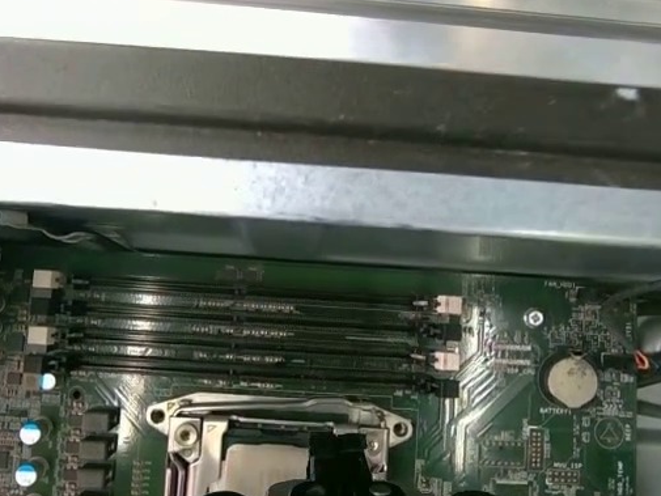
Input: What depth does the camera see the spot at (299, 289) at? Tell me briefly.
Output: Estimated at 203 mm.
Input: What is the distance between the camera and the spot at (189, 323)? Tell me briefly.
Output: Around 198 mm.
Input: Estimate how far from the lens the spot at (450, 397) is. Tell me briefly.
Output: 202 mm from the camera.
